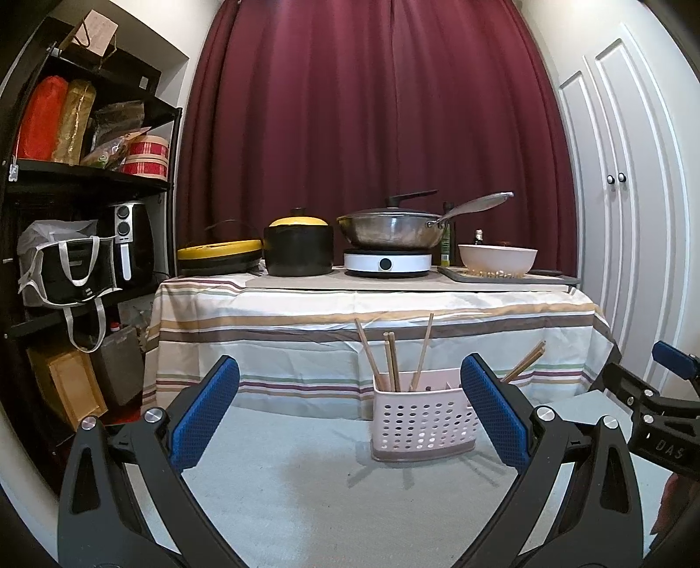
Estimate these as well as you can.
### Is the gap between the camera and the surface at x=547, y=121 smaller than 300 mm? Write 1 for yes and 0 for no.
0

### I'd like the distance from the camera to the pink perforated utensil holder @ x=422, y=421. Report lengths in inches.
14.3 in

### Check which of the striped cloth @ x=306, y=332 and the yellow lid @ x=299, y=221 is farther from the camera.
the yellow lid

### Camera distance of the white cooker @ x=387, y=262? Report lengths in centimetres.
66.6 cm

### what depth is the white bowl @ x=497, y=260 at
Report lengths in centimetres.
60.3 cm

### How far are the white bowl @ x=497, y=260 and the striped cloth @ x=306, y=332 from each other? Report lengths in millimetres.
495 mm

